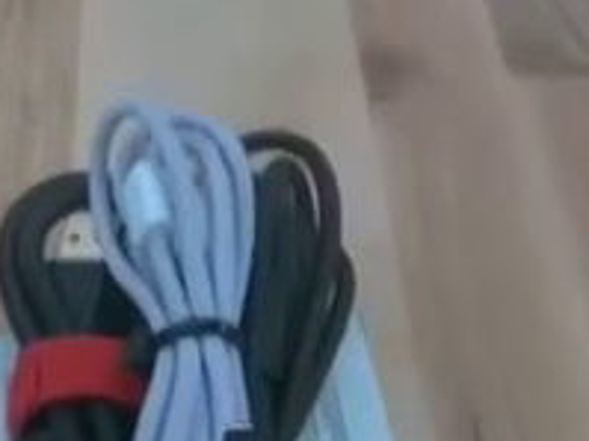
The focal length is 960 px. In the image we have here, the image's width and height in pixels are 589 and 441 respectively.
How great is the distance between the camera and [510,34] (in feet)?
1.094

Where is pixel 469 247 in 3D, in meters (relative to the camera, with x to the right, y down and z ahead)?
(0.044, 0.008, 0.274)

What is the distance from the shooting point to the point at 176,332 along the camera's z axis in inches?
6.14

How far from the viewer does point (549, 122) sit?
309mm

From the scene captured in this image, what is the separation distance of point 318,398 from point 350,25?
0.165 metres

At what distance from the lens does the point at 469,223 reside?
0.280m

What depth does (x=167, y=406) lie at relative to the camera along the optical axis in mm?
147

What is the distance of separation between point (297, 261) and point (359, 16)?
0.156 meters

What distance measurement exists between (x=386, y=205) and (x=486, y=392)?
0.061m

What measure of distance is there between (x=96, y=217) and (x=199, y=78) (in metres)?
0.123

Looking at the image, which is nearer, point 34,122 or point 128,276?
point 128,276

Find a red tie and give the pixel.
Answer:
(72, 377)

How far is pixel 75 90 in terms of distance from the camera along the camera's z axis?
11.63 inches

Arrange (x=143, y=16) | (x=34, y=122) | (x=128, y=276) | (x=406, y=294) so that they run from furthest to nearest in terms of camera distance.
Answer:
(x=143, y=16) → (x=34, y=122) → (x=406, y=294) → (x=128, y=276)

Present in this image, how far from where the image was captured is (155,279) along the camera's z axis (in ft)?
0.543

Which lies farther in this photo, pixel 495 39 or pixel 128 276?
pixel 495 39

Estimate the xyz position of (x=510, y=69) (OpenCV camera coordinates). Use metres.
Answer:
(0.063, -0.045, 0.322)

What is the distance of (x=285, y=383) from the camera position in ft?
0.599
